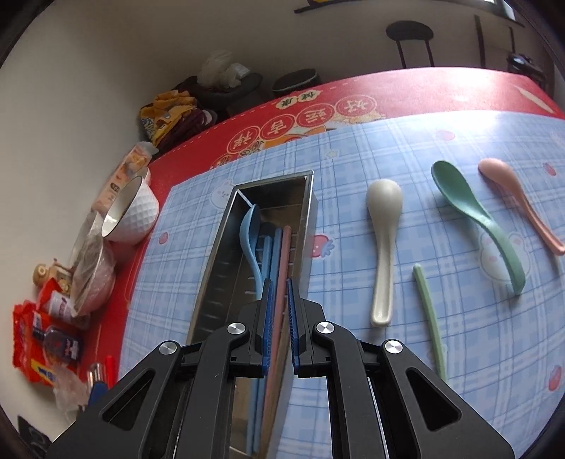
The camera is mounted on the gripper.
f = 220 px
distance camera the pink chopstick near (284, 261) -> 207 mm.
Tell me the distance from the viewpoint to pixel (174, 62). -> 816 mm.
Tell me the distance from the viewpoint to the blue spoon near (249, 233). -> 211 mm.
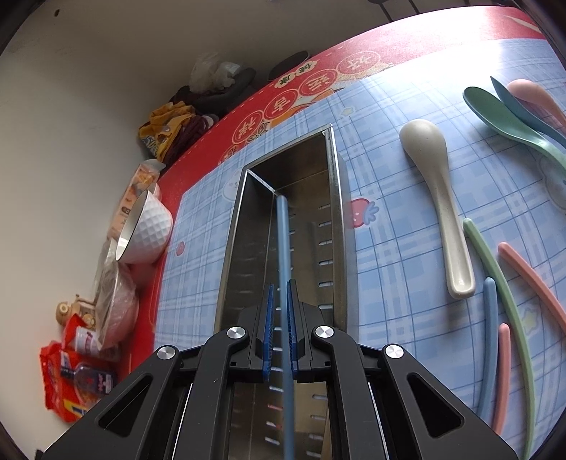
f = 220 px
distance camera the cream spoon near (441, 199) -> 114 mm.
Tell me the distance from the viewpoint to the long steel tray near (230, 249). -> 166 mm.
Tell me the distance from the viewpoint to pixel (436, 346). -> 88 mm.
